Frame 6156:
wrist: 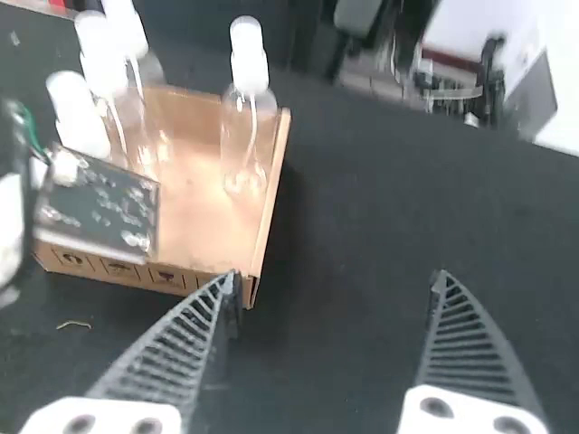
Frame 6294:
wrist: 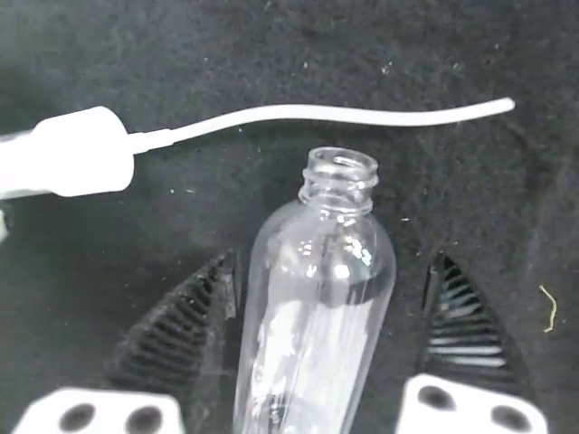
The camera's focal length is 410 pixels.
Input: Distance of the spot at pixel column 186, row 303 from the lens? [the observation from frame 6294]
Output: The picture puts the spot at pixel column 186, row 303 at a depth of 10.4 centimeters.
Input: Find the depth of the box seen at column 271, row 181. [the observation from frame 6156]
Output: Looking through the camera, the box seen at column 271, row 181 is about 28.9 centimeters away.
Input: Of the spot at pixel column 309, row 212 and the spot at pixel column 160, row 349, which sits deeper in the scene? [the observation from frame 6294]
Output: Between the spot at pixel column 309, row 212 and the spot at pixel column 160, row 349, the more distant from the lens is the spot at pixel column 309, row 212.
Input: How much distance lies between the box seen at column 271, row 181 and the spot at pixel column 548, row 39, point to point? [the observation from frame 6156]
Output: Measured in 3D, the distance from the box seen at column 271, row 181 to the spot at pixel column 548, row 39 is 119.6 centimeters.
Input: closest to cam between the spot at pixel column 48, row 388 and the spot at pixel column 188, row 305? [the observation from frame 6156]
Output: Between the spot at pixel column 48, row 388 and the spot at pixel column 188, row 305, the one more in the foreground is the spot at pixel column 188, row 305.
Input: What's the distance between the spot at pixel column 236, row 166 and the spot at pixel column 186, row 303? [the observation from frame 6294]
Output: Measured in 3D, the distance from the spot at pixel column 236, row 166 to the spot at pixel column 186, row 303 is 4.9 centimeters.
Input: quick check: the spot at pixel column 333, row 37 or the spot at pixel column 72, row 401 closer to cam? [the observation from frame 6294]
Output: The spot at pixel column 333, row 37 and the spot at pixel column 72, row 401 differ in depth, and the closer of them is the spot at pixel column 72, row 401.
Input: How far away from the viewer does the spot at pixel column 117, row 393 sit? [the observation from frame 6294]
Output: The distance from the camera to the spot at pixel column 117, row 393 is 7.8 centimeters.
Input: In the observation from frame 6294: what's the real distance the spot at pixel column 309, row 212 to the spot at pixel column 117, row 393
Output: A string stretched from the spot at pixel column 309, row 212 to the spot at pixel column 117, row 393 would measure 6.3 centimeters.
